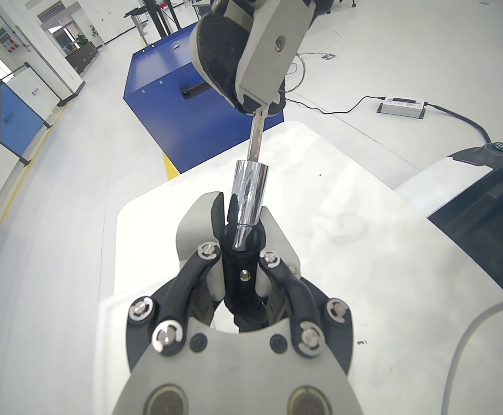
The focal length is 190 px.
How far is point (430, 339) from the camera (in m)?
0.22
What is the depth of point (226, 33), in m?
0.09
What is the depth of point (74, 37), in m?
4.69
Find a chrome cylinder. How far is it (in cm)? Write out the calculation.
Location: (250, 175)
Endpoints: (237, 250), (253, 161)
Span in the image = √((253 - 237)² + (250 - 161)²) = 90 px
Actual span ≈ 5.1 cm
Distance from the camera = focal length · actual span / span in the image = 190 · 5.1 / 90 = 10.8 cm
